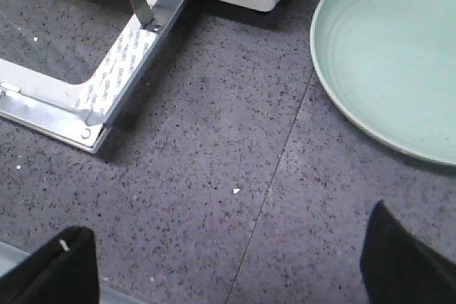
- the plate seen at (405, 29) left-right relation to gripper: right
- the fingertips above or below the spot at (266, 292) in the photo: above
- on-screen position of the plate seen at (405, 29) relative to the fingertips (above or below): above
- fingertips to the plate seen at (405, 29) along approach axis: 26 cm
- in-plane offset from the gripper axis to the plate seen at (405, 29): right by 15 cm, up by 3 cm
